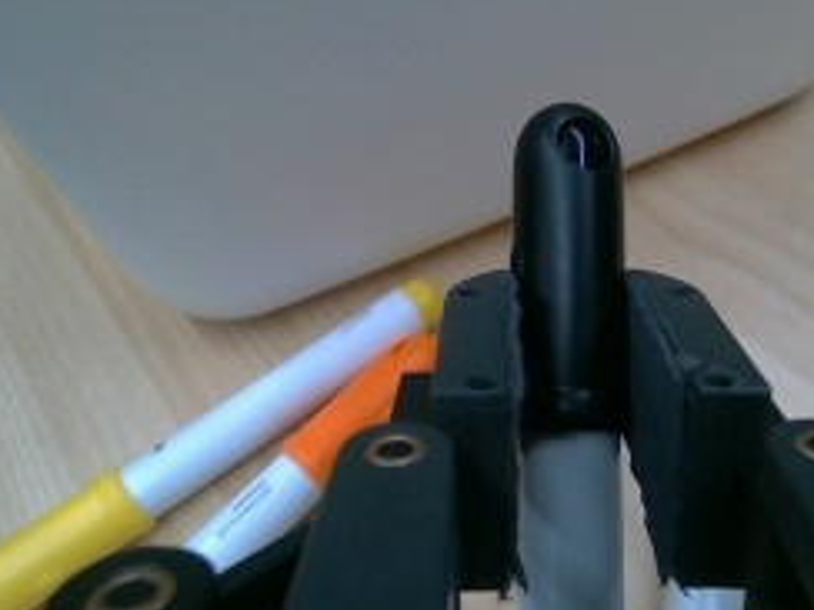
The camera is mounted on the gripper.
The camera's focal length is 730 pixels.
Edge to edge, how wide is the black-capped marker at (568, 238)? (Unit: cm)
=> 1.6 centimetres
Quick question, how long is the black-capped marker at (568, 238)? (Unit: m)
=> 0.048 metres
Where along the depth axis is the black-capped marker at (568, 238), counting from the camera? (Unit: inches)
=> 4.0 inches
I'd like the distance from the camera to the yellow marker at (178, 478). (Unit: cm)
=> 17.0 centimetres
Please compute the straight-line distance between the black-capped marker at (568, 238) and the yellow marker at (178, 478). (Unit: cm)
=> 12.2 centimetres
